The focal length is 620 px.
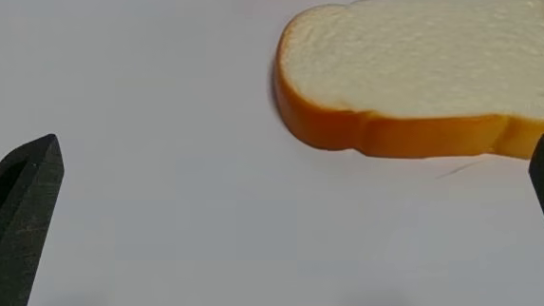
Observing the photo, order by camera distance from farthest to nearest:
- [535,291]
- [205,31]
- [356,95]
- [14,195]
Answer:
[205,31] → [356,95] → [535,291] → [14,195]

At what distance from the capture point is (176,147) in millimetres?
278

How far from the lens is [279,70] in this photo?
287 millimetres

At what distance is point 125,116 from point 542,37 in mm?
201

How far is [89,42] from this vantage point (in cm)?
34.9

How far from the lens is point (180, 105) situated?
303 mm

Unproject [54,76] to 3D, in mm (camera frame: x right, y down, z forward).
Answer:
(-116, -41, 325)

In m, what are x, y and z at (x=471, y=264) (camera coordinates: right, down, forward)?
(0.072, 0.041, 0.226)

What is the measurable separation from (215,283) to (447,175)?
0.11m

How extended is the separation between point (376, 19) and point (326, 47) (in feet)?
0.11

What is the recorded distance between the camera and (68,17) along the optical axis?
1.221 feet

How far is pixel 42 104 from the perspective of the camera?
1.005 ft

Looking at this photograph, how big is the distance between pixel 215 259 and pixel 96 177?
72 millimetres

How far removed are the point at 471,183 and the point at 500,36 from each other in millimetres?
83

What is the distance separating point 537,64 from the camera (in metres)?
0.28

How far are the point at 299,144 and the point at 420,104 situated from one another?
5.5cm

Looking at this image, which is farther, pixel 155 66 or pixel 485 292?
pixel 155 66

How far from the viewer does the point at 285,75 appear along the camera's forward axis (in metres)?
0.28

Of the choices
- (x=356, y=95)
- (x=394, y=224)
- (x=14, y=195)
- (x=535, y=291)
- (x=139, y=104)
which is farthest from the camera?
(x=139, y=104)

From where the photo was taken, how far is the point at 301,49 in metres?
0.30

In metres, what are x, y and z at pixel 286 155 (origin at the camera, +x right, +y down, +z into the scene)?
(0.006, 0.001, 0.273)

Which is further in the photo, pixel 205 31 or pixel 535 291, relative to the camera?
pixel 205 31
